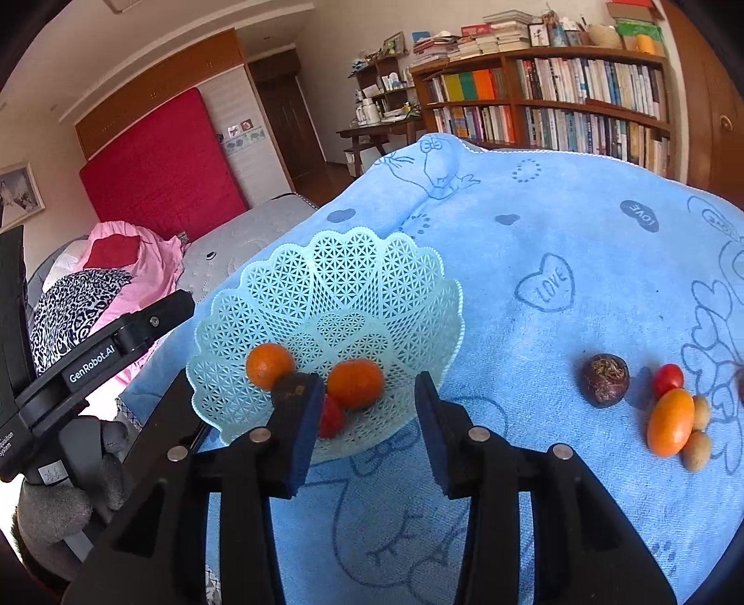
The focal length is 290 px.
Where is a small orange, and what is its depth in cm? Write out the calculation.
Location: (355, 381)
Endpoints: (355, 359), (355, 408)
Apparent span = 408 − 359 = 49 px
Real span ≈ 3.3 cm
Distance from the camera = focal length × real span ÷ apparent span = 290 × 3.3 ÷ 49 = 19.5 cm
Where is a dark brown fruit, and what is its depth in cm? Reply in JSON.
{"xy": [605, 377], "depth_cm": 13.2}
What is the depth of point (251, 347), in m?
0.246
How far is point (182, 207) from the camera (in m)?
2.522
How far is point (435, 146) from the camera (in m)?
0.388
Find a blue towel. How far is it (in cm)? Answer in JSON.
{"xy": [574, 257], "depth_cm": 23.5}
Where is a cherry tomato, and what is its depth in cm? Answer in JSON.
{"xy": [331, 419], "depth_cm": 16.2}
